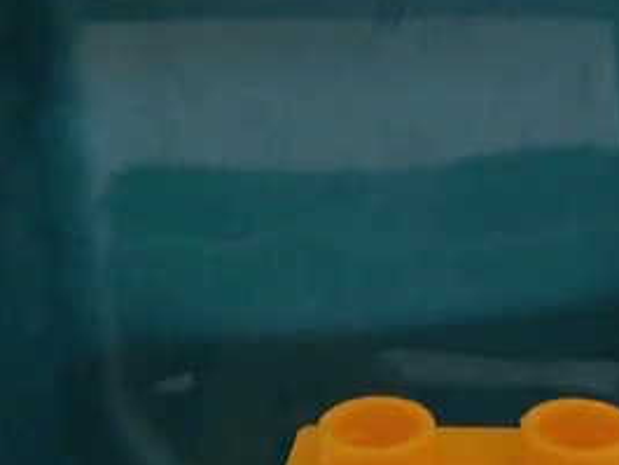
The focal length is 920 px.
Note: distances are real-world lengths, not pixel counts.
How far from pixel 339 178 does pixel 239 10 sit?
40 millimetres

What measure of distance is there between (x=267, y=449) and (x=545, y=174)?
8.7 cm

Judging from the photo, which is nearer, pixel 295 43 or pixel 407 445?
pixel 407 445

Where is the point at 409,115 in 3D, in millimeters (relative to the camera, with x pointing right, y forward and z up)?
(22, 205, 25)

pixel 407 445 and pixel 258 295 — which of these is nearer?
pixel 407 445

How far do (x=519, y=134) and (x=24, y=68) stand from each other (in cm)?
10.1

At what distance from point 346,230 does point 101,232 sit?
5.0cm

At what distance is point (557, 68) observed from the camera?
206 millimetres

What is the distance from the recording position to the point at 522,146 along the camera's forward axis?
20.5 cm

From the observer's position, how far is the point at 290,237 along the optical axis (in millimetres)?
202

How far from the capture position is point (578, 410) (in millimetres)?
75

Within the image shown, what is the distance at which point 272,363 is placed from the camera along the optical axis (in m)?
0.201

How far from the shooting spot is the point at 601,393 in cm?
20.2

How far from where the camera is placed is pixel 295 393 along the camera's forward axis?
0.658 ft

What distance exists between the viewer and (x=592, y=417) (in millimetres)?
74

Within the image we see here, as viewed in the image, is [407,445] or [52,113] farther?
[52,113]

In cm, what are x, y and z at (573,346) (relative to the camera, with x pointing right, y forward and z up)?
(6.0, 20.3, -2.6)

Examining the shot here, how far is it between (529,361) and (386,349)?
0.033m

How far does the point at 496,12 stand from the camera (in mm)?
207

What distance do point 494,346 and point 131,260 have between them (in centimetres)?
8.0

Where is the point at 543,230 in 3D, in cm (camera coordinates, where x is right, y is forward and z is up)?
(5.3, 20.4, 0.1)
